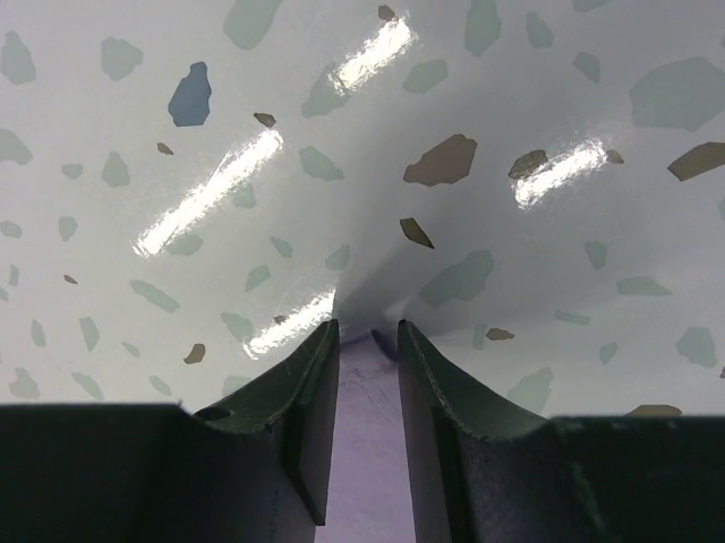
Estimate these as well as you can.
Give me the depth of the surface at (209,121). Give it in centimeters. Roughly 12.7 cm
Give me the depth of the surface at (188,103). Give it in centimeters. Roughly 12.5 cm
Give me the depth of the surface at (363,103). Give it in centimeters. Roughly 11.7 cm
Give me the depth of the surface at (613,120). Give it in centimeters. Roughly 10.9 cm
Give me the depth of the surface at (459,352). Give it in centimeters. Roughly 15.2 cm
Give me the depth of the surface at (369,51). Give it in centimeters. Roughly 11.1 cm
